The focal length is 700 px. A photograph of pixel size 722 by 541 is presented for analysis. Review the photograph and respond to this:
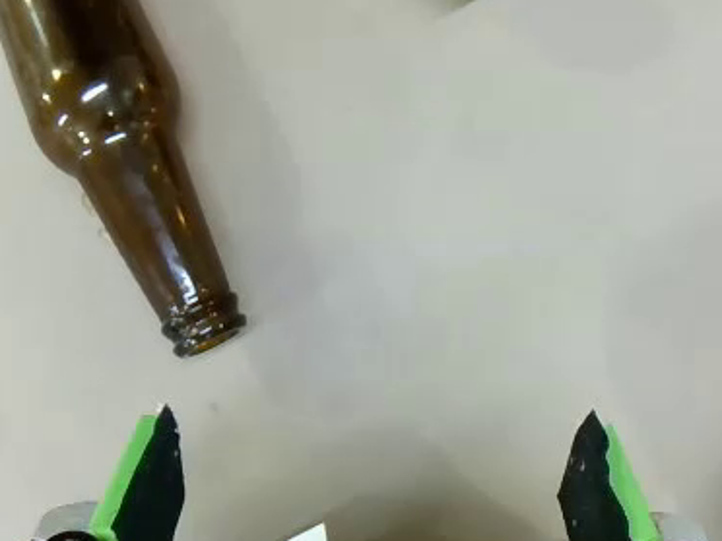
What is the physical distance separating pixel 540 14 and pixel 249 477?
205 mm

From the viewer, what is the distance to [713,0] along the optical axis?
0.852 ft

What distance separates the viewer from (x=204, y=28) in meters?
0.25

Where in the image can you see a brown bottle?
(99, 109)

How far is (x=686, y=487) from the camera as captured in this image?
24.0 centimetres

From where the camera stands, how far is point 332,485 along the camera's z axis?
238mm

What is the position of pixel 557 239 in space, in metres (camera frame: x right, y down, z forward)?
(0.071, -0.011, 0.248)

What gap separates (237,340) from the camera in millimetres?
243

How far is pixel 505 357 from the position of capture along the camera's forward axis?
243 millimetres

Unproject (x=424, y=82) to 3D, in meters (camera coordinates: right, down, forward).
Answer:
(0.024, -0.069, 0.252)

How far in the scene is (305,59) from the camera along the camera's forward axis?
0.828 feet

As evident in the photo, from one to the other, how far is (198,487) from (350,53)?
167 mm

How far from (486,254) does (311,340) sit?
0.224 feet

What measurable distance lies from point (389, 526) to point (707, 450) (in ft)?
0.41

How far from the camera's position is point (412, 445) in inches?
9.44
